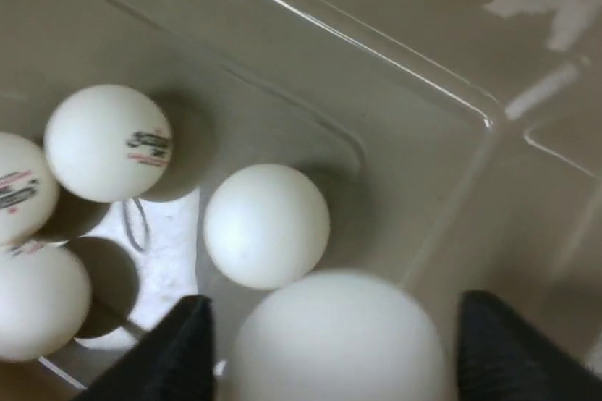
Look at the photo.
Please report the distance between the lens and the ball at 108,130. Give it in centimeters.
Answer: 21.0 centimeters
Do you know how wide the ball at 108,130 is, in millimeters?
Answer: 40 millimeters
